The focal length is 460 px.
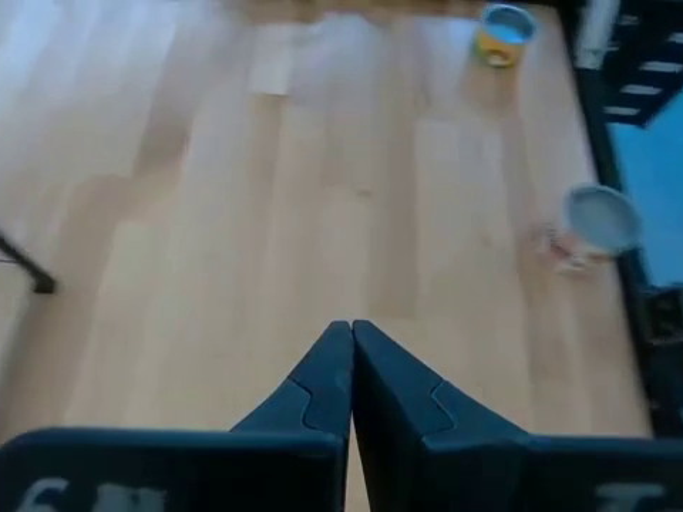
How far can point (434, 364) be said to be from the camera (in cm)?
39.6

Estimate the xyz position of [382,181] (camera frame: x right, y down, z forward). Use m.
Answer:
(0.040, -0.075, 0.471)

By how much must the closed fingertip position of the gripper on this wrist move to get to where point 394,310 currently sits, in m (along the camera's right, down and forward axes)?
(0.045, 0.028, 0.302)

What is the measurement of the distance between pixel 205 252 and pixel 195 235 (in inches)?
0.81

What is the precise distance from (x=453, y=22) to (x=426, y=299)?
37.7cm

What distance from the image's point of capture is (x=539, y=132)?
0.522m

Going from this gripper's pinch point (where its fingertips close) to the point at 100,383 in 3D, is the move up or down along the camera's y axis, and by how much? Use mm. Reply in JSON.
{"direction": "down", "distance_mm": 83}

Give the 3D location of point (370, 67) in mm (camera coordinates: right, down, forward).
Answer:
(33, -219, 539)

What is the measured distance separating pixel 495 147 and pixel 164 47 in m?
0.391

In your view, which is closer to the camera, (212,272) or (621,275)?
(212,272)

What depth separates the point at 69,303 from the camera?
14.96 inches

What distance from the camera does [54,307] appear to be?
1.237 feet

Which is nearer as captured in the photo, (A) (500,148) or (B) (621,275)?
(B) (621,275)

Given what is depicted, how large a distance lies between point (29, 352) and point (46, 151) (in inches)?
8.21

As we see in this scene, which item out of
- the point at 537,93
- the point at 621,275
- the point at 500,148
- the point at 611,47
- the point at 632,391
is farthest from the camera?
the point at 611,47

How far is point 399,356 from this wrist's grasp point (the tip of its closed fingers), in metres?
0.026

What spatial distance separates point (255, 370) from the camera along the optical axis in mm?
376

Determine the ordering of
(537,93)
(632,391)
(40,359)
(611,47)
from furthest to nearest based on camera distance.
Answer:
1. (611,47)
2. (537,93)
3. (632,391)
4. (40,359)

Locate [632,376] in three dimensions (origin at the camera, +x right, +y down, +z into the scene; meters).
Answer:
(0.248, 0.103, 0.412)

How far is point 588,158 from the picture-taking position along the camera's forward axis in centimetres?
51.5

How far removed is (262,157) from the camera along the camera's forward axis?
468mm

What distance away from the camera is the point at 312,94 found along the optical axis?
512 millimetres

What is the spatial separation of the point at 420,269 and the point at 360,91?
22.2 cm

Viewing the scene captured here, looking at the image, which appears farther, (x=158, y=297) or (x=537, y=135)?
(x=537, y=135)

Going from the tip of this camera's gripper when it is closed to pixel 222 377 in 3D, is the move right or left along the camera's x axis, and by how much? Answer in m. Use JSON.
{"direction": "left", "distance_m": 0.099}

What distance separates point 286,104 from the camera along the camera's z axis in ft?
1.646

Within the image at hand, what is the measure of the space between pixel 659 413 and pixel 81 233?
526 mm
